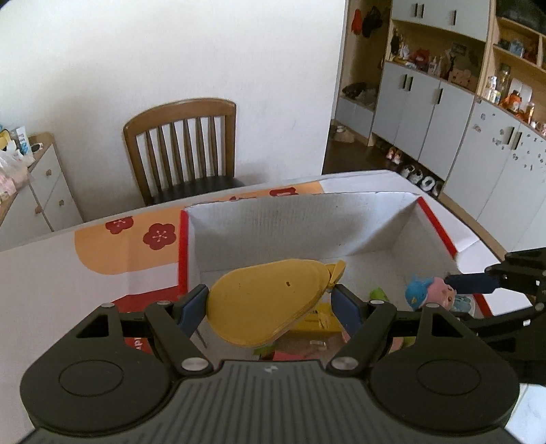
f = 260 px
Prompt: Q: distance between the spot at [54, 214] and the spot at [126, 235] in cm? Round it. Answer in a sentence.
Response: A string stretched from the spot at [54, 214] to the spot at [126, 235] would measure 61 cm.

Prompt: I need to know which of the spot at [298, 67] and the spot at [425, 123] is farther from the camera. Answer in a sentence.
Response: Given the spot at [298, 67] and the spot at [425, 123], the farther one from the lens is the spot at [425, 123].

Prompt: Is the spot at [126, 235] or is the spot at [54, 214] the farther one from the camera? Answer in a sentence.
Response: Measured from the camera, the farther of the spot at [126, 235] and the spot at [54, 214] is the spot at [54, 214].

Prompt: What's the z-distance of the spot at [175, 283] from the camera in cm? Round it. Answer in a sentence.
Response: In camera coordinates, the spot at [175, 283] has a depth of 31 cm.

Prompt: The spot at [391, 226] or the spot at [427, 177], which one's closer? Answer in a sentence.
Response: Comparing the spot at [427, 177] with the spot at [391, 226], the nearer to the camera is the spot at [391, 226].

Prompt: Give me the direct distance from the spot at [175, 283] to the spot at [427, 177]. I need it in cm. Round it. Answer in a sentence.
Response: The distance from the spot at [175, 283] to the spot at [427, 177] is 225 cm.

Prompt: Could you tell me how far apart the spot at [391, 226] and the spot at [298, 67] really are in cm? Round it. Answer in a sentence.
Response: The estimated distance from the spot at [298, 67] to the spot at [391, 226] is 95 cm.

